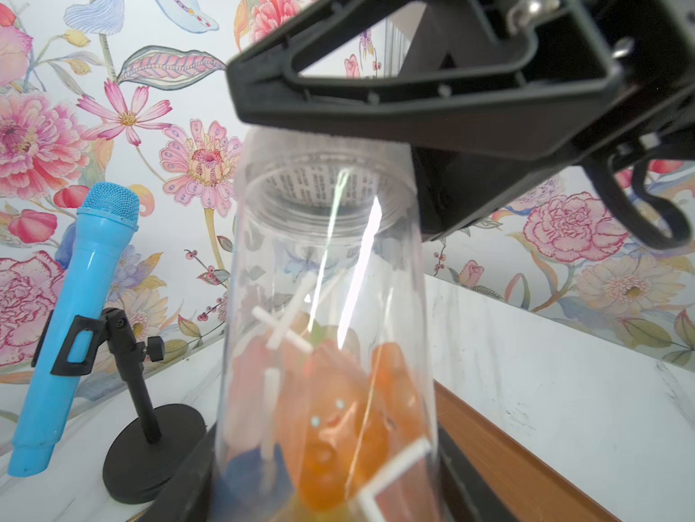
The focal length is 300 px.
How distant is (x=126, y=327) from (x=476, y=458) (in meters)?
0.412

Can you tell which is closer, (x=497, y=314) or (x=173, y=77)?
(x=173, y=77)

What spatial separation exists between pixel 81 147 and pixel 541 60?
1.632 ft

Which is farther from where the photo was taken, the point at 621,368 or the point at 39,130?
the point at 621,368

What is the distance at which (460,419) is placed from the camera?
0.409m

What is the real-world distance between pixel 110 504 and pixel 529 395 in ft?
1.765

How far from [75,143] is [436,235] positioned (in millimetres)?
467

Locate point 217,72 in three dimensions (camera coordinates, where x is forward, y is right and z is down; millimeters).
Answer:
(464, -208, -280)

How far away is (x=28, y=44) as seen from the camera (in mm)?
309

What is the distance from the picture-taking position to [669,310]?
1.825 feet

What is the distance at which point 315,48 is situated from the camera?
6.9cm

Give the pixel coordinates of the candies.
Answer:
[334, 436]

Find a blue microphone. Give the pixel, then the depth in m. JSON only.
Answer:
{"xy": [76, 319], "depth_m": 0.244}

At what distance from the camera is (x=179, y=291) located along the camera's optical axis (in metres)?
0.506

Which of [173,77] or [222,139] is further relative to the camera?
[222,139]

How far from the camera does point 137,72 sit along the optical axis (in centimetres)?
38.8

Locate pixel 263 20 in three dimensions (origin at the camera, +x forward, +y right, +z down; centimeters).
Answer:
(49.8, -14.3, -38.1)

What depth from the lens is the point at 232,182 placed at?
0.528 metres

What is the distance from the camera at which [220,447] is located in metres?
0.072
